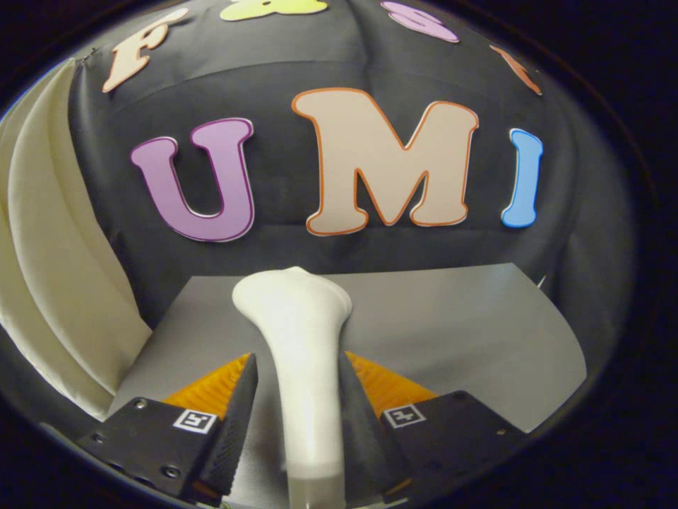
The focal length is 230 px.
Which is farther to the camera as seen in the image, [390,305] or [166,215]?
[166,215]

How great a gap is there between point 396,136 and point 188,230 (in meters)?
0.46

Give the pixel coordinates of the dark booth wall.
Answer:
(280, 63)

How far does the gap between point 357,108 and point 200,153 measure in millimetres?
292

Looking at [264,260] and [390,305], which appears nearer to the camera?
[390,305]

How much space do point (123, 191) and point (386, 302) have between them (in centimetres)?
60.6

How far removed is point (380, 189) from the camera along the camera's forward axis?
0.39 metres

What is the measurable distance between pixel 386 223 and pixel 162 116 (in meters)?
0.51

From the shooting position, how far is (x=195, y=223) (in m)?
0.40

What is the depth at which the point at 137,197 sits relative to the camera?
13.59 inches

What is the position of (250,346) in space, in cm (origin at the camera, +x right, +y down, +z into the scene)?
(-9.1, 11.3, 21.0)

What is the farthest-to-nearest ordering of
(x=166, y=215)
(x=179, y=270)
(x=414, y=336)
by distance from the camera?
(x=179, y=270)
(x=166, y=215)
(x=414, y=336)

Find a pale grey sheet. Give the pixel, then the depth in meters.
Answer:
(465, 332), 0.242 meters

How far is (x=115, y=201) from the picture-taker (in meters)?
0.34

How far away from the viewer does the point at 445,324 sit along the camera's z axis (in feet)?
0.83

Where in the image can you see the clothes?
(56,283)

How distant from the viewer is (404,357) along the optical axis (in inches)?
8.17

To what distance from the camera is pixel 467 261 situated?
19.50 inches

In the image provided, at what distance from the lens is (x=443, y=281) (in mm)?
351

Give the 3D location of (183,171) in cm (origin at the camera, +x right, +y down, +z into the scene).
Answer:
(-28.7, -18.8, 33.2)
